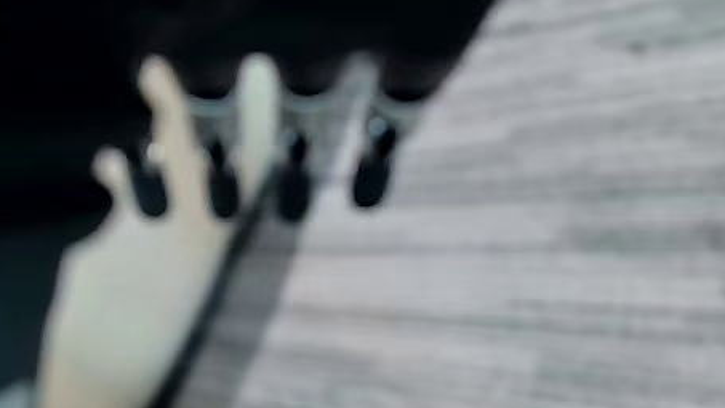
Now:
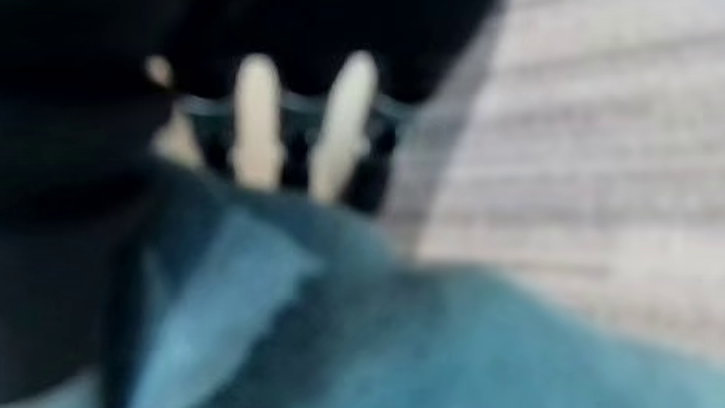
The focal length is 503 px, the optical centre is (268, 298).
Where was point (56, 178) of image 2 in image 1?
on the gripper
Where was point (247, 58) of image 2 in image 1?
on the gripper
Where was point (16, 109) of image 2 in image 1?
on the gripper
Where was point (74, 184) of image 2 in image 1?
on the gripper
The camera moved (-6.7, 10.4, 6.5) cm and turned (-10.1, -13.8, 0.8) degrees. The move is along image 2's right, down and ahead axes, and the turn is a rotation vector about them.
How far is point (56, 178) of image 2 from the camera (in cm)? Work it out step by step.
In image 1: it moves with the camera, so can't triangulate
Depth ≈ 6.5 cm
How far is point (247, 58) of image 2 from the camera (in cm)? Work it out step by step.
In image 1: it moves with the camera, so can't triangulate
Depth ≈ 10.3 cm
